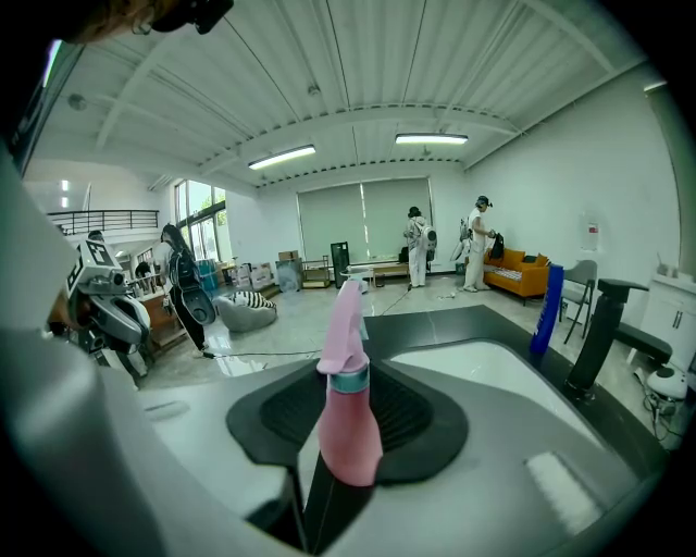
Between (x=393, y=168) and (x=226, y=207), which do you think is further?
(x=226, y=207)

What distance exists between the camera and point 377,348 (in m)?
0.357

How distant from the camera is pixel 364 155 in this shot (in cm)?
322.3

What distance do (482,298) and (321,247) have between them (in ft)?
13.063

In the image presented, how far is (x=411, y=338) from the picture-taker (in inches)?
14.87

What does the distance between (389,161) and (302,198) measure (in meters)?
2.564

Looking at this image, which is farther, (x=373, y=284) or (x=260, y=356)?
(x=373, y=284)

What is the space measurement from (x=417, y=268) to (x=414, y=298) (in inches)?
31.24

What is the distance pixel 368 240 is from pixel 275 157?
2979mm

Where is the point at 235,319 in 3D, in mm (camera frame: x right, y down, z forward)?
(-1563, 576, 2036)

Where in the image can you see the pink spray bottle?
[350,430]

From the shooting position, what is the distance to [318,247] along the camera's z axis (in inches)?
182.42

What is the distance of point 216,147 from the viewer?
1900mm

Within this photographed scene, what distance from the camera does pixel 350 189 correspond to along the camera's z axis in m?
4.161

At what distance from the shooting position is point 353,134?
7.864ft

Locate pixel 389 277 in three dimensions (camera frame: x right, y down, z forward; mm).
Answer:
(1188, -14, 4406)

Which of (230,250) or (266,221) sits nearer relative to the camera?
(266,221)

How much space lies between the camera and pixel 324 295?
3.612 metres
